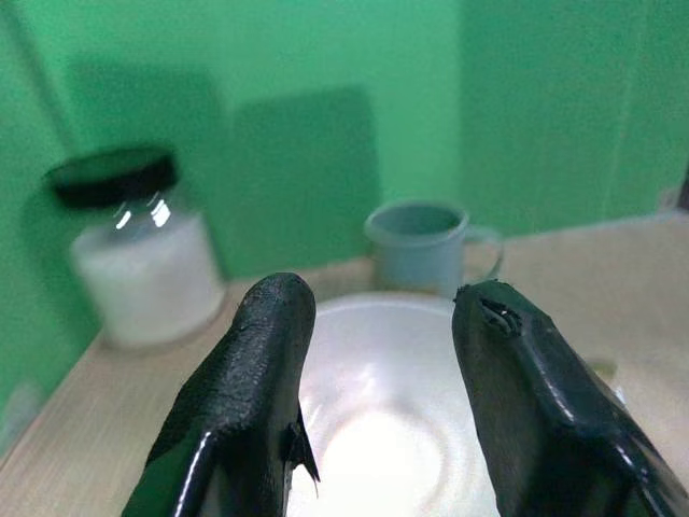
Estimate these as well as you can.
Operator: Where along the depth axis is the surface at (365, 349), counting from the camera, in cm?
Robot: 28
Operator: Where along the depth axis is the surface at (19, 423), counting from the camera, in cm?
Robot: 32
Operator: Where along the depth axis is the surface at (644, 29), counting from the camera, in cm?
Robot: 40
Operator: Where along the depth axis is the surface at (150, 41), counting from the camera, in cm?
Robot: 37
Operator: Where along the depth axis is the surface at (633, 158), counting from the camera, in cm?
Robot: 46
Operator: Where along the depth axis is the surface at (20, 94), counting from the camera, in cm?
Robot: 36
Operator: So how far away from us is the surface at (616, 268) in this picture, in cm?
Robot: 42
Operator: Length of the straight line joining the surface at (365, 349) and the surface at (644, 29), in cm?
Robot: 38
